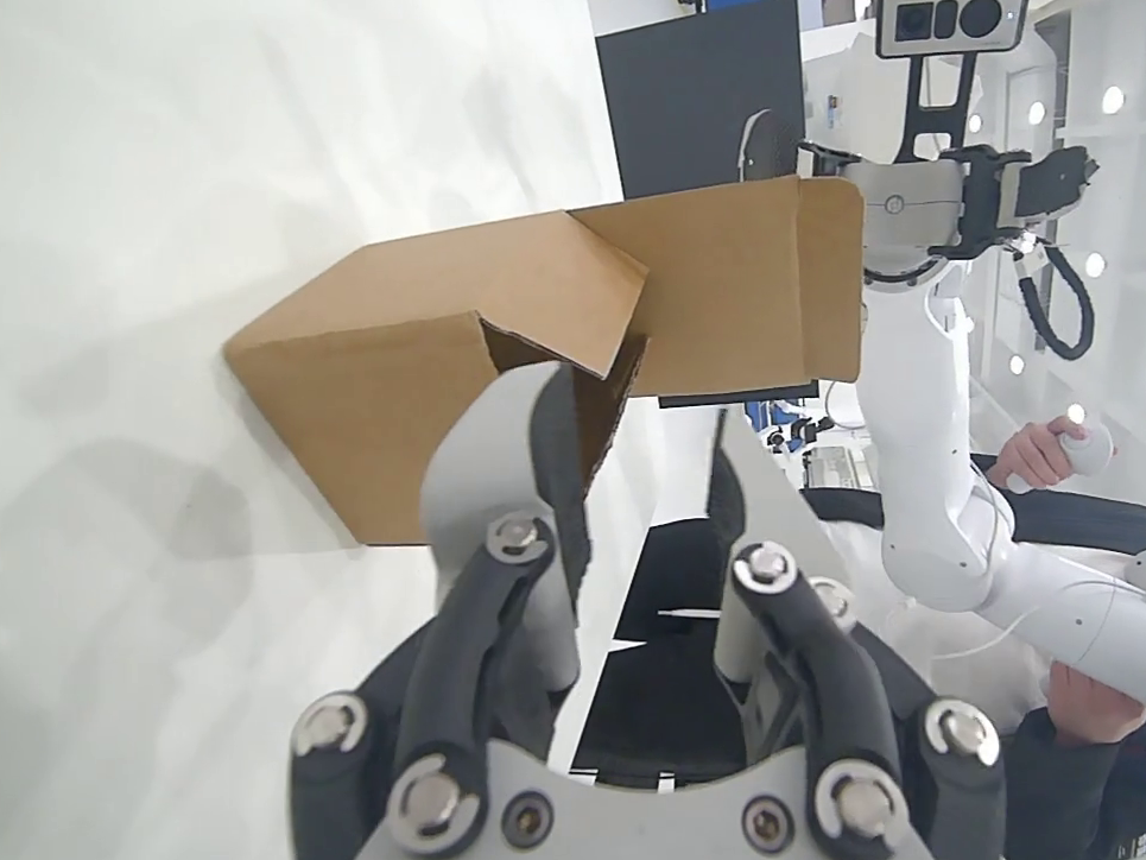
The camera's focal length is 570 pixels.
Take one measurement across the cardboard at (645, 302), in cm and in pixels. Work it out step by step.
Actual size ~ 19.4 cm
Edges: (279, 435), (860, 225)
Apparent size = sqrt((860 - 279)**2 + (435 - 225)**2) = 618 px
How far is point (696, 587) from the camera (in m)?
0.83
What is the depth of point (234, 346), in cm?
15.6
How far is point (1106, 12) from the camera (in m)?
4.84
